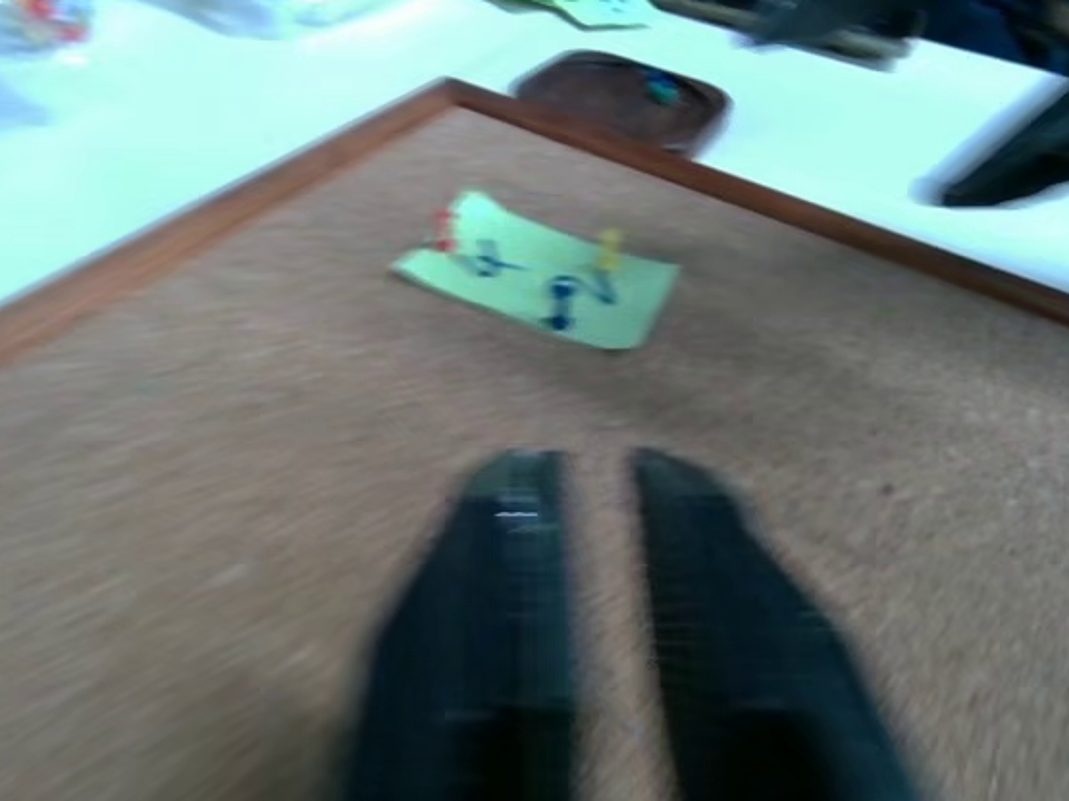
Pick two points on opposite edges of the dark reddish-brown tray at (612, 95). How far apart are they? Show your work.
Physical size ≈ 9.4 cm
Edge pixels: (532, 71), (718, 128)
Size in pixels = sqrt((718 - 532)^2 + (128 - 71)^2) = 195 px
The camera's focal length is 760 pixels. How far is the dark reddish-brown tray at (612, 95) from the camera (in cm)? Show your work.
Distance from the camera = focal length * physical size / size in pixels = 760 * 9.4 / 195 = 36.6 cm
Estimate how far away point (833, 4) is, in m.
0.191
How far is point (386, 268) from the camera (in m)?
0.241
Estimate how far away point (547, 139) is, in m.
0.320
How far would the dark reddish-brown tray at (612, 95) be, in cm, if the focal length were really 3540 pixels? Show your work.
Distance from the camera = focal length * physical size / size in pixels = 3540 * 9.4 / 195 = 170.6 cm
